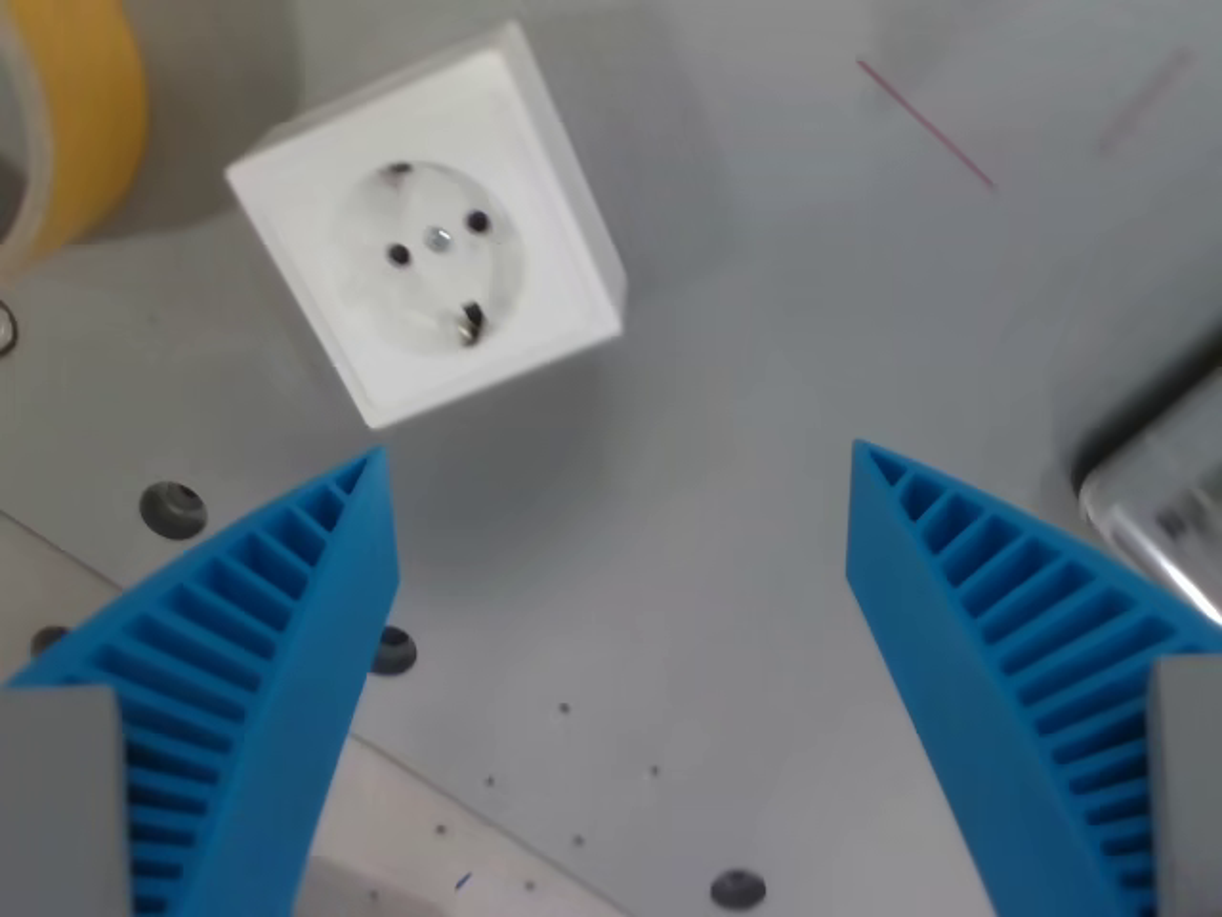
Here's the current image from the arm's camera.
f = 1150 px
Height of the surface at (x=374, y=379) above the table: 49 millimeters
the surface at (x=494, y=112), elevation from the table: 46 millimeters
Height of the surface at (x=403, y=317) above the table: 42 millimeters
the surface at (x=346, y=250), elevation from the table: 44 millimeters
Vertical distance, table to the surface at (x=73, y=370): 0 millimeters
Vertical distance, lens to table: 281 millimeters
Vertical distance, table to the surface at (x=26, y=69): 53 millimeters
